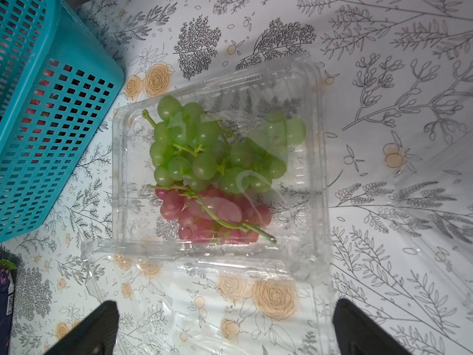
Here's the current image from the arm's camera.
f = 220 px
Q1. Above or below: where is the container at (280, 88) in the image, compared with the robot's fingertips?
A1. above

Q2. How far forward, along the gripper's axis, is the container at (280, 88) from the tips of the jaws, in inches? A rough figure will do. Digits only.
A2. 6

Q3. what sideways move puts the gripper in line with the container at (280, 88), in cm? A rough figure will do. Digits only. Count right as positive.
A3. 5

